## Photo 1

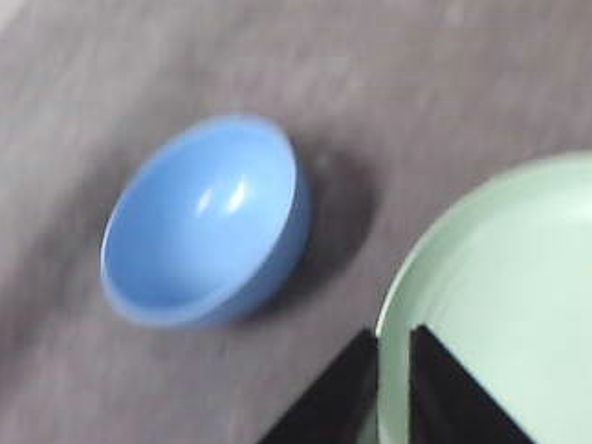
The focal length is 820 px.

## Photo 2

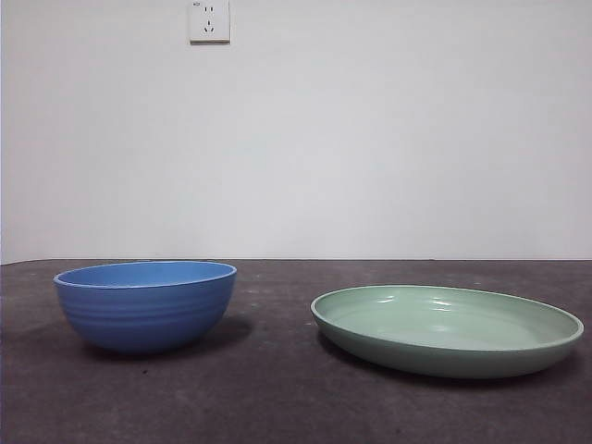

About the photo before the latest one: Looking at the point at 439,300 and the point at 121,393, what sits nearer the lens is the point at 439,300.
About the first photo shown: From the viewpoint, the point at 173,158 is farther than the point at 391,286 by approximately 7.6 cm.
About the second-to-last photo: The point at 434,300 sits 42.5 cm from the camera.
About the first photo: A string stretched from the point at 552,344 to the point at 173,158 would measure 26.5 cm.
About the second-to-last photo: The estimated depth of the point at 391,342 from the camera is 41.7 cm.
